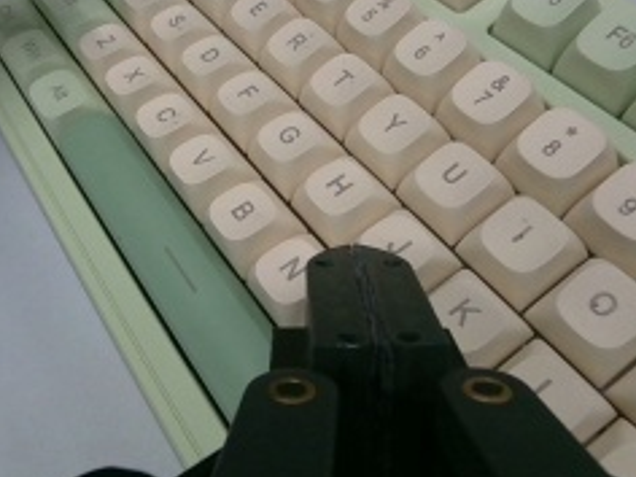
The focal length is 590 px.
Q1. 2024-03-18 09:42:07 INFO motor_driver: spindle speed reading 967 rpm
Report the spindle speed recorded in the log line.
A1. The log line records a spindle speed of 967 rpm.

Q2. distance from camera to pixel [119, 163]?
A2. 14 centimeters

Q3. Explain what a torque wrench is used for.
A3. A torque wrench is used to tighten bolts or nuts to a specific torque.

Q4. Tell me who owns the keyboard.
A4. The photo can't show who owns the keyboard, so I can't tell.

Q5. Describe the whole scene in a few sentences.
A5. A keyboard with cream letter keys and green accents fills most of the view, seen at an angle. A black gripper reaches in from the bottom edge, in front of some of the keys. A plain pale surface shows at the lower left.

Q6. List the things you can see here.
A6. I can see a keyboard with cream and green keys, a black gripper and a pale surface.

